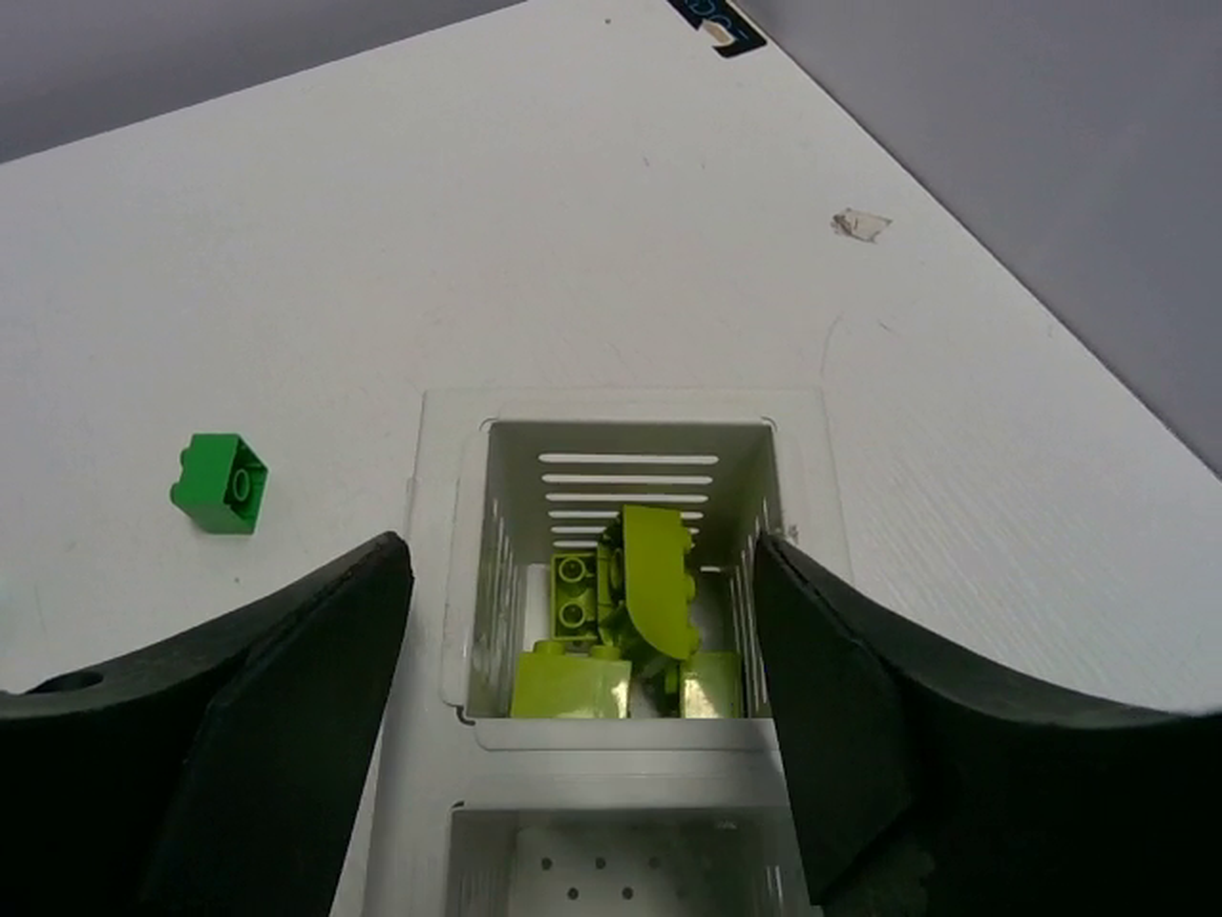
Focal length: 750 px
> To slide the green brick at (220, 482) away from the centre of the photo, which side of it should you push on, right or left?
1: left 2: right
2
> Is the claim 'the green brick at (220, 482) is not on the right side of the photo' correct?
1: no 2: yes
2
